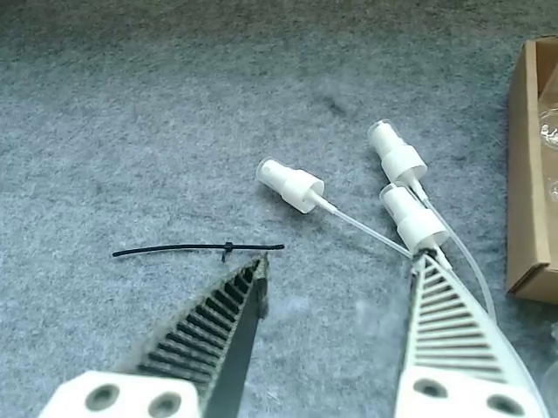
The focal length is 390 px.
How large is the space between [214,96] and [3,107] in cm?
19.5

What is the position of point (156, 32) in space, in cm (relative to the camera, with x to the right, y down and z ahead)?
(-11.4, -16.6, 37.2)

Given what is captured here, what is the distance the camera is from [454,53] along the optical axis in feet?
0.98

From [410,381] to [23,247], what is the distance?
10.83 inches

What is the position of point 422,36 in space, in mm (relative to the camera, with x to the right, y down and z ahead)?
(114, -137, 313)

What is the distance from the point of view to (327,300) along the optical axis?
21.5 cm

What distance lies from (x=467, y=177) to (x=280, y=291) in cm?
13.3

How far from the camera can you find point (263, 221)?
0.25 metres

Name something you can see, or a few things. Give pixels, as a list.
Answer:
- black cable tie (201, 246)

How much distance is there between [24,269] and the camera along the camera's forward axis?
0.844 feet

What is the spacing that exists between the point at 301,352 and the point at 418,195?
0.11 metres

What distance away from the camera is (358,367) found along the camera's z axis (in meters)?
0.20

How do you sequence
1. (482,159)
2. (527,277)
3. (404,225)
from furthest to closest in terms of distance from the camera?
(482,159) > (404,225) > (527,277)

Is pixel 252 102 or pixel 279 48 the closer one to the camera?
pixel 252 102

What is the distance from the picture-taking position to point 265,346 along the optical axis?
20.8cm

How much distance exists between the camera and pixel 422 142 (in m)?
0.26

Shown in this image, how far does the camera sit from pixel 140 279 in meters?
0.24

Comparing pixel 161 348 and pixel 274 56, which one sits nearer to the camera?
pixel 161 348
